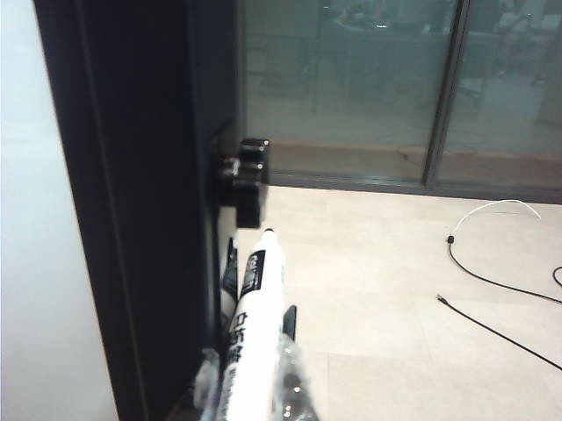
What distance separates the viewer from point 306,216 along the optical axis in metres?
1.97

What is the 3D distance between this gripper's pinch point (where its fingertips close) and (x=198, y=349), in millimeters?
16

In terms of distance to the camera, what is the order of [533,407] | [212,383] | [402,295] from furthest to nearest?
1. [402,295]
2. [533,407]
3. [212,383]

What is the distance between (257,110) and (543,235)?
151.2cm

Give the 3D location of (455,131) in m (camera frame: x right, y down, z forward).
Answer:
(0.857, -0.396, 2.031)

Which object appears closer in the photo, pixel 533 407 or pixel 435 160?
pixel 533 407

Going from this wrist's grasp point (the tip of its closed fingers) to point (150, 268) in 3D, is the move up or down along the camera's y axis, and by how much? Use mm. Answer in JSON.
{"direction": "up", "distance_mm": 23}

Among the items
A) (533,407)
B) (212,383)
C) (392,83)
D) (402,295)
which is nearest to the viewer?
(212,383)

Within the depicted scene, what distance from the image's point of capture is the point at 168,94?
0.07 meters

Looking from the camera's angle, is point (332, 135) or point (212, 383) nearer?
point (212, 383)

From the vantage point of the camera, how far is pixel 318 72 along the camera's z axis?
191.5cm

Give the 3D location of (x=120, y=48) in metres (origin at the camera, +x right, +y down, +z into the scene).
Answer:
(-0.029, -0.028, 0.071)

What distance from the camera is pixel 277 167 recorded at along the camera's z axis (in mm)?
2139

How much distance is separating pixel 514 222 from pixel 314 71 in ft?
4.11

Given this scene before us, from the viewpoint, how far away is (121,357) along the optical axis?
0.371 feet

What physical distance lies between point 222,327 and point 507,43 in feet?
7.09

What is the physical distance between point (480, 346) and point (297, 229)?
2.904ft

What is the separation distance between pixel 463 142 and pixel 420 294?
97.6 centimetres

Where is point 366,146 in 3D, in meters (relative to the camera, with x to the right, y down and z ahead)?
(0.419, -0.325, 2.077)

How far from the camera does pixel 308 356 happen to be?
1175 mm

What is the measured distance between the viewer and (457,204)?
7.113 ft

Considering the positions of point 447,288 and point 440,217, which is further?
point 440,217

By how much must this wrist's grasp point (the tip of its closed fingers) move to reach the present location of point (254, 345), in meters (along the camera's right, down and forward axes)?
(0.000, 0.000, 0.014)

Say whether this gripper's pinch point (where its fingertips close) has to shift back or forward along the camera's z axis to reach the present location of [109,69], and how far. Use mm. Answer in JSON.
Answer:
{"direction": "back", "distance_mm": 23}

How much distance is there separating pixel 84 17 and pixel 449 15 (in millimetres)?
2062

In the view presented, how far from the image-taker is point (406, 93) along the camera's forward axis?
76.88 inches

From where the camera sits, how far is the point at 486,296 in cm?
147.7
